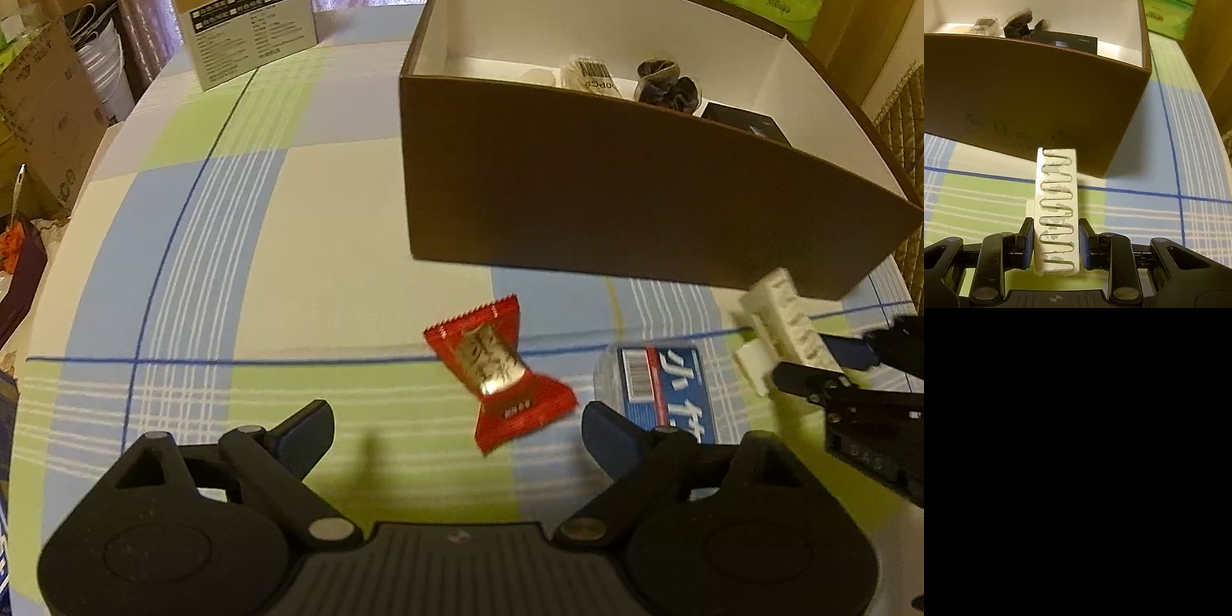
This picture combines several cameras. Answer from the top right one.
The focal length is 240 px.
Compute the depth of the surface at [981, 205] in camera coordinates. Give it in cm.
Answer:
18.6
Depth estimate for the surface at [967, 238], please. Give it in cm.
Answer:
16.8
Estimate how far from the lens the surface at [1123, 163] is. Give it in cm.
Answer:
23.0
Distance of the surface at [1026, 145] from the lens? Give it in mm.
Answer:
197
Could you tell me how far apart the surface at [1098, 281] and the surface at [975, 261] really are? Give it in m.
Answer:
0.115
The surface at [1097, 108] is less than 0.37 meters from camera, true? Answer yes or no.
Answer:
yes
